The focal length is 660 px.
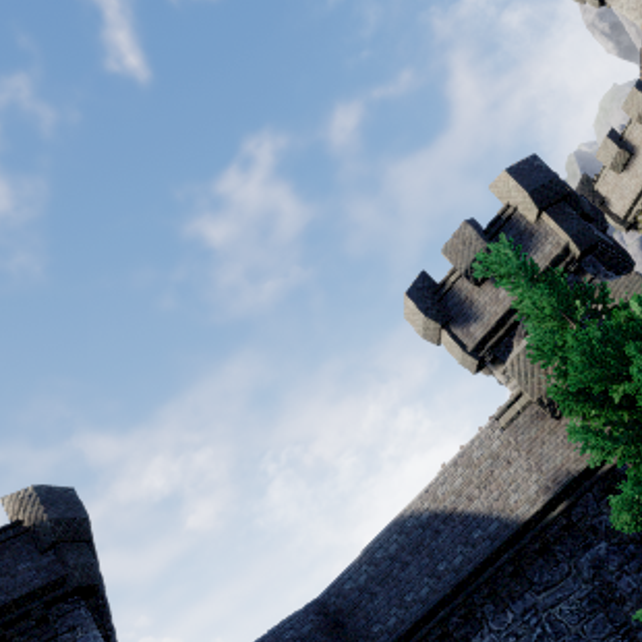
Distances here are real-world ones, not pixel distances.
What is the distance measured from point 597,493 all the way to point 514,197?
1007 centimetres

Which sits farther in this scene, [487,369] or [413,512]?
[487,369]

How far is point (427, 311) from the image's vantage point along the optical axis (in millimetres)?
22617

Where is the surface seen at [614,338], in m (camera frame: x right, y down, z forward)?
(4.80, 0.29, 10.12)

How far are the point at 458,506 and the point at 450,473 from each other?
36.2 inches

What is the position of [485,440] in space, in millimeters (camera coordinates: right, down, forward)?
(4453, 3175, 16793)

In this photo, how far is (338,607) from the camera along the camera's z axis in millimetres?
19501

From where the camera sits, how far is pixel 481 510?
54.8 ft

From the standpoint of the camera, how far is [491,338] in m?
21.6

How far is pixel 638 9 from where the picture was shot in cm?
4579

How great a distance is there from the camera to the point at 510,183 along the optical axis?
824 inches

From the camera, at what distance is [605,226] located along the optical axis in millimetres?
24316

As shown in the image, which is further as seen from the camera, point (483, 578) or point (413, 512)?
point (413, 512)

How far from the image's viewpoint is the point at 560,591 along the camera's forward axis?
15.6m

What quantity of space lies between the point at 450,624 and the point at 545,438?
20.4 feet

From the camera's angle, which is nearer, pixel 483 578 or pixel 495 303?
pixel 483 578

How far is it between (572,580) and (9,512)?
614 inches

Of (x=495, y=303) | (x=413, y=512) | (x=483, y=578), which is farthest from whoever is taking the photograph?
(x=495, y=303)

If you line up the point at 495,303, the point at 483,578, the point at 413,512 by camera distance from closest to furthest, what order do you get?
the point at 483,578
the point at 413,512
the point at 495,303

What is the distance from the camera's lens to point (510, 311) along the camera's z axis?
69.2 feet

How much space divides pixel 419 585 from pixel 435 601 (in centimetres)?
68

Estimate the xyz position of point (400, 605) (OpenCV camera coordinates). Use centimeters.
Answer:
(238, 818, 1810)

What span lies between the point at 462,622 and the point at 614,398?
9.61 meters
